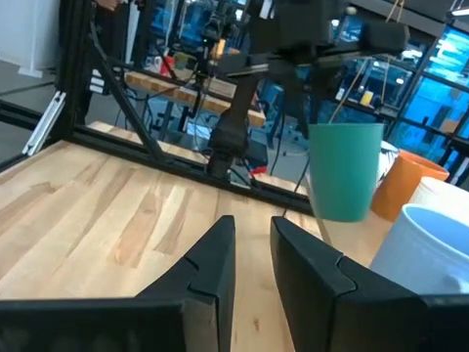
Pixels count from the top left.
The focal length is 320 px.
Q1. Tell me how wide the dark green cup is. Use metres.
A1. 0.065

Q2. The orange mug at (412, 166) or the dark green cup: which one is farther away from the camera?
A2. orange mug

Q3. What depth does the camera see the light blue mug at (443, 259) at in metres?
A3. 0.212

Q4. If you stretched a string from the dark green cup at (345, 143) straight to the orange mug at (412, 166), how long would it be in metres?
A4. 0.203

